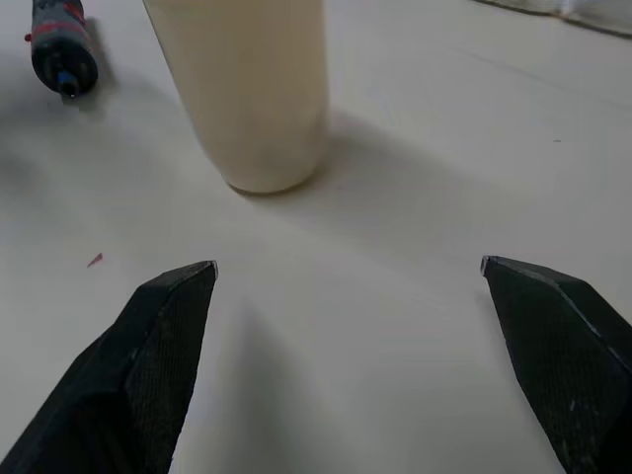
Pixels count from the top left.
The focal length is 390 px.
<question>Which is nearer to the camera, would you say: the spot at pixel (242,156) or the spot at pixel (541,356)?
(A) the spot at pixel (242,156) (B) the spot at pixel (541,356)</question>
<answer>B</answer>
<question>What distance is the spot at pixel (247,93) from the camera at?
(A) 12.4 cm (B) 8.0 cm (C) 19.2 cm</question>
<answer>A</answer>
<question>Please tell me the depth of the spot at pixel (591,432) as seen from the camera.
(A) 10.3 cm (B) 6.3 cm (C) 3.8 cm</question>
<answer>B</answer>
